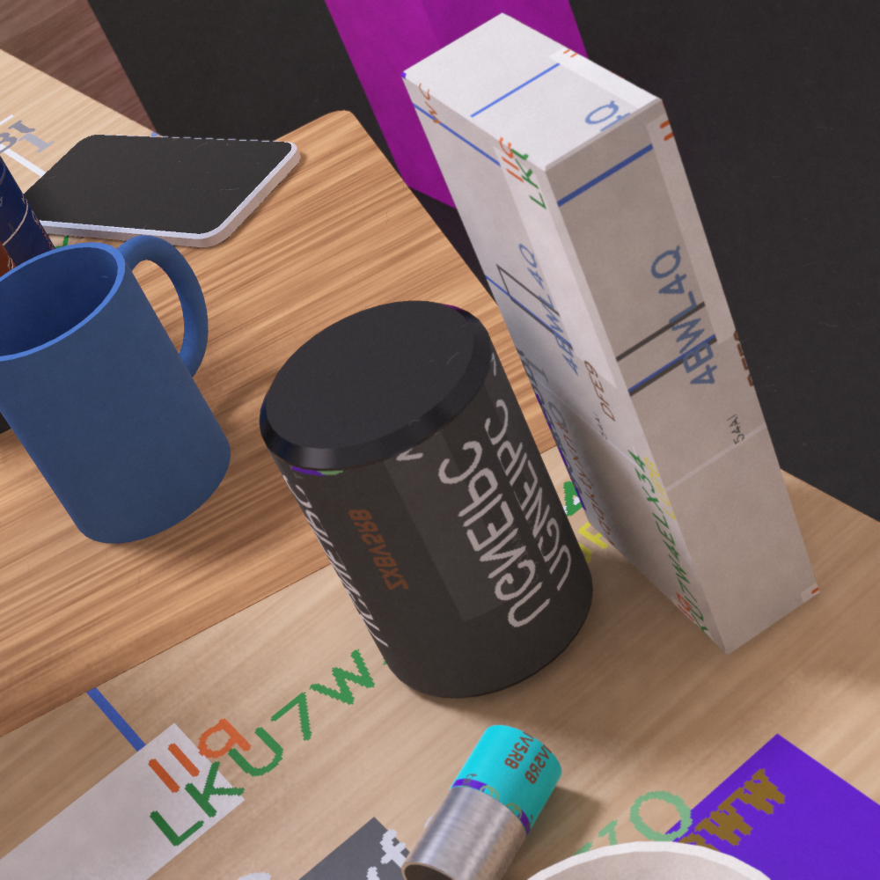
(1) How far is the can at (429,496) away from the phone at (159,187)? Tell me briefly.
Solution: About 0.430 m apart.
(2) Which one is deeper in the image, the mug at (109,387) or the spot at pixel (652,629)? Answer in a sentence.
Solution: That would be the mug at (109,387).
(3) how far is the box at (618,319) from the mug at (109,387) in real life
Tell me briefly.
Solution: Just about 0.252 m.
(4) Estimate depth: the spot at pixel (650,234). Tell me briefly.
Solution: Somewhere near 0.463 m.
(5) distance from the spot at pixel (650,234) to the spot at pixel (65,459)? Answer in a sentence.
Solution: The distance is about 0.294 m.
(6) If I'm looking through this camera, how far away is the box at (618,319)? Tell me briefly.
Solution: Roughly 0.471 m.
